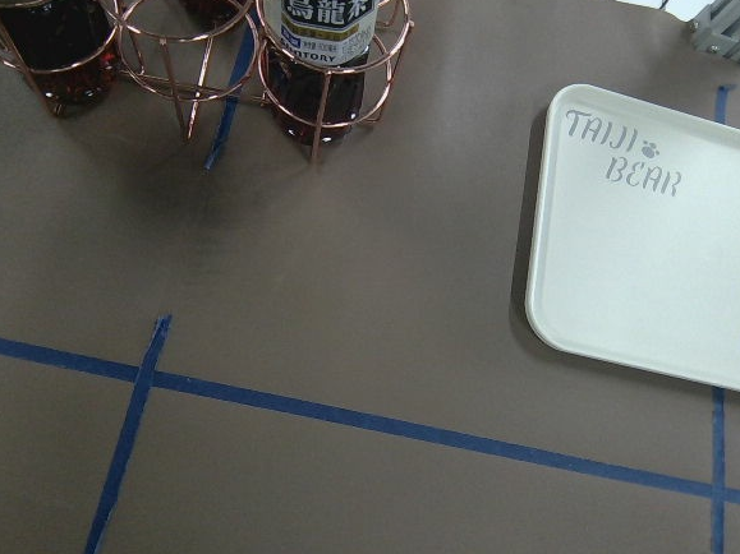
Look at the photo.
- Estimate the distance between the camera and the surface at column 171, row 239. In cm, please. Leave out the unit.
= 40.0
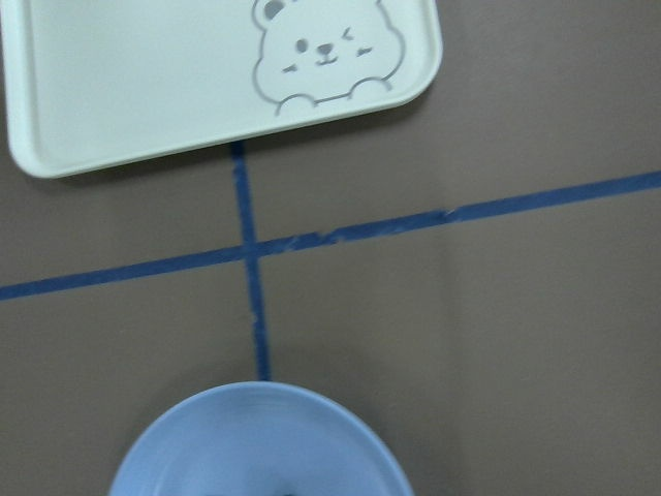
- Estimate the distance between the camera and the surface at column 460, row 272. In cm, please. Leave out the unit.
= 30.0
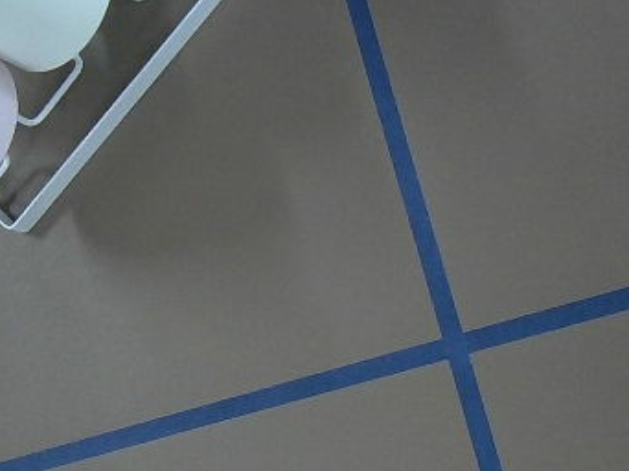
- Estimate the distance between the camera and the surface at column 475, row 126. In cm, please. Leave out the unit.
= 40.6
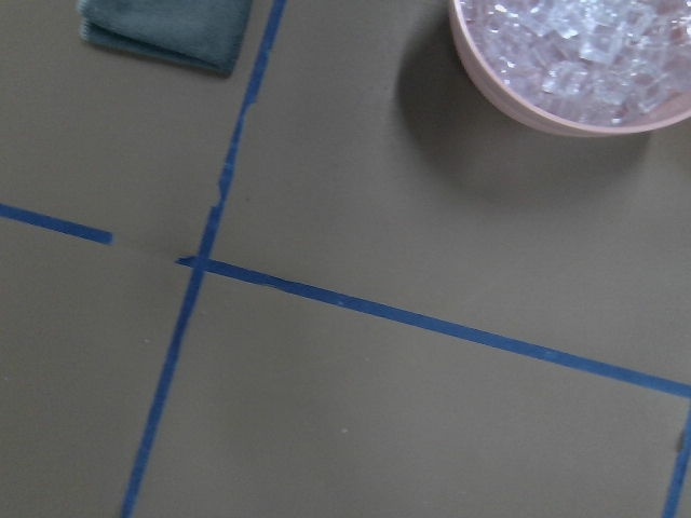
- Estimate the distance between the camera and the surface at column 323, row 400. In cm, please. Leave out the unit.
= 38.2
